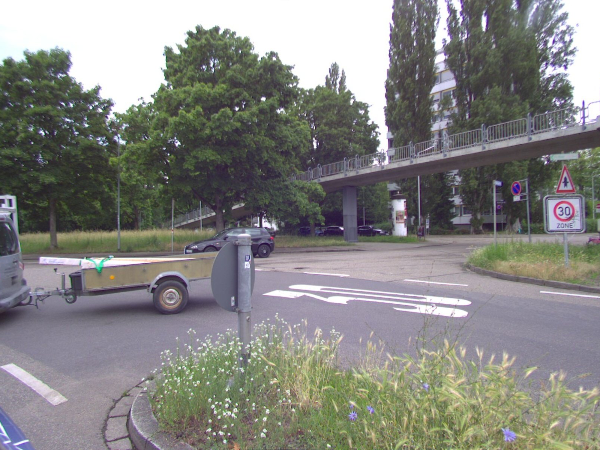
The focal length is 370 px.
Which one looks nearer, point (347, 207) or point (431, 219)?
point (347, 207)

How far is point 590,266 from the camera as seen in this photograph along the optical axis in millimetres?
10018

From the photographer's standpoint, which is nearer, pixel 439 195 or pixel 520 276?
pixel 520 276

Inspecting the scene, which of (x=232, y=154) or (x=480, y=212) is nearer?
(x=232, y=154)

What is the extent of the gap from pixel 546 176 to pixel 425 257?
34.5 m

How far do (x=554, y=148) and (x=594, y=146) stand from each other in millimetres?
1717

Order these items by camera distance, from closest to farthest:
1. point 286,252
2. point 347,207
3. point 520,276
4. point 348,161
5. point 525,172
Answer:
point 520,276 < point 286,252 < point 347,207 < point 348,161 < point 525,172

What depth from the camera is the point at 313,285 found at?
8.93m

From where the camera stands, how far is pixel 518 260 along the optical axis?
11.6 metres

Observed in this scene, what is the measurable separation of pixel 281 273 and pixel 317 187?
1649 centimetres

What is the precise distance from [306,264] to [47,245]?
70.3 ft

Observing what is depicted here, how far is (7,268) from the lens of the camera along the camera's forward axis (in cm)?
544

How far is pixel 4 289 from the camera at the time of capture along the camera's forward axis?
17.5ft

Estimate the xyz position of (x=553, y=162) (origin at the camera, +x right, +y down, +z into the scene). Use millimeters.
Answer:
(28632, -6918, 43289)

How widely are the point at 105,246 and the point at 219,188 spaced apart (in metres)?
9.84

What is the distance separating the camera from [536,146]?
778 inches

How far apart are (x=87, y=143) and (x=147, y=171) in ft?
11.4

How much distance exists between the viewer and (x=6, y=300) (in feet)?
17.6

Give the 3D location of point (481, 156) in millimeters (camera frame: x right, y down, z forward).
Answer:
(10398, -3809, 21857)

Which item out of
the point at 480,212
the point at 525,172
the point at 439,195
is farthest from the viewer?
the point at 439,195

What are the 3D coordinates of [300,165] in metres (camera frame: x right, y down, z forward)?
(-0.02, -6.46, 42.14)

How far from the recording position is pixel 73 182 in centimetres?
2197

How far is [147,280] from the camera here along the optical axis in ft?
20.4
